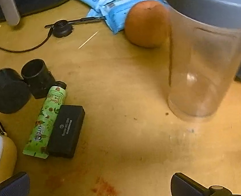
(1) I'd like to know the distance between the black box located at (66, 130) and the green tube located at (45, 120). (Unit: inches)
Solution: Best guess: 1.3 inches.
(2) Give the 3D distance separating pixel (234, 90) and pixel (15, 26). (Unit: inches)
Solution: 19.1 inches or so.
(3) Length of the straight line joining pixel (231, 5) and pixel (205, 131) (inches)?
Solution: ~6.8 inches
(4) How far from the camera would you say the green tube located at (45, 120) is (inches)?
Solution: That's 10.5 inches.
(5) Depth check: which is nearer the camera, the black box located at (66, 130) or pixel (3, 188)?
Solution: Pixel (3, 188) is closer to the camera.
